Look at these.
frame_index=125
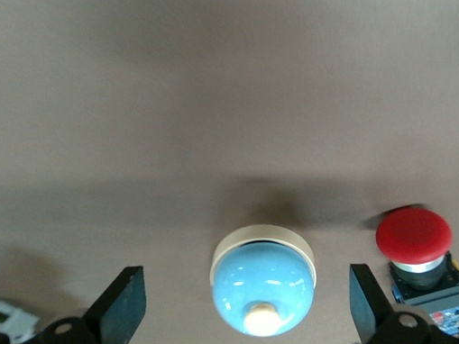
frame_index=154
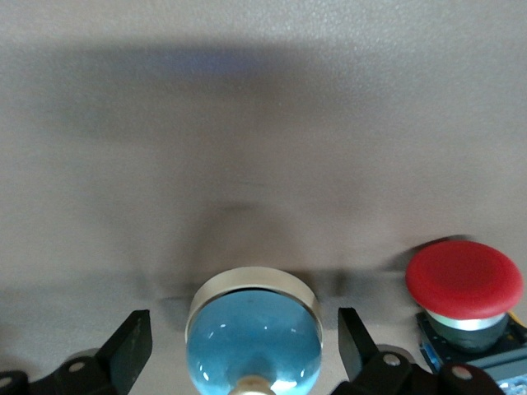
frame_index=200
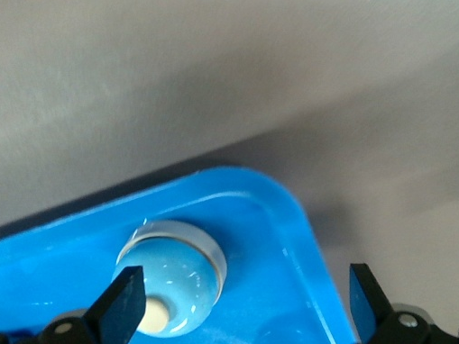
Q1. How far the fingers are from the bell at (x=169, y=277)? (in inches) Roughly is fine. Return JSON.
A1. {"estimate_in": 2}

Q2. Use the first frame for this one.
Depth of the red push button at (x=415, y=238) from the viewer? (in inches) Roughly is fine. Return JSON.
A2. {"estimate_in": 7}

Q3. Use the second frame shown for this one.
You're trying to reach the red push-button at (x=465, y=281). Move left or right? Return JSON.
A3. {"estimate": "right"}

